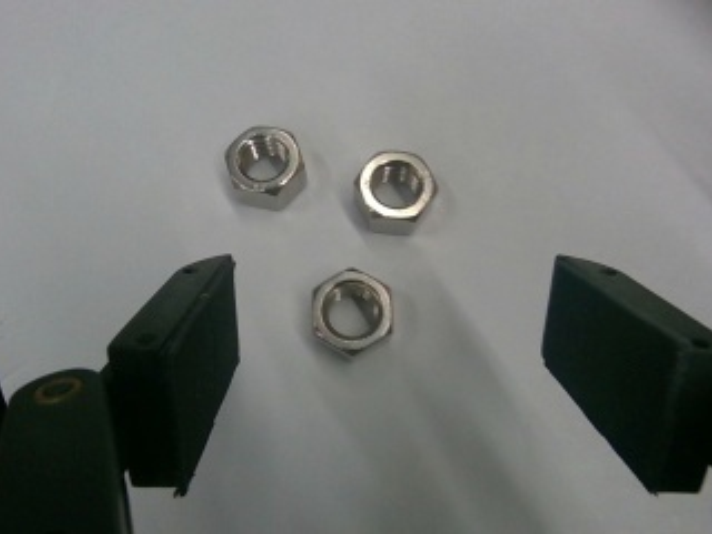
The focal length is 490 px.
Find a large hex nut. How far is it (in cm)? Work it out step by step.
Pixel: (394, 170)
Opposite edges: (370, 226), (417, 155)
Apparent span = sqrt((417 - 370)^2 + (226 - 155)^2) = 85 px
True span: about 2.3 cm
Distance = focal length * true span / apparent span = 490 * 2.3 / 85 = 13.3 cm
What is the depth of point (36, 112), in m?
0.154
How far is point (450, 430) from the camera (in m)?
0.125
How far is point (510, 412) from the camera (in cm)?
12.6
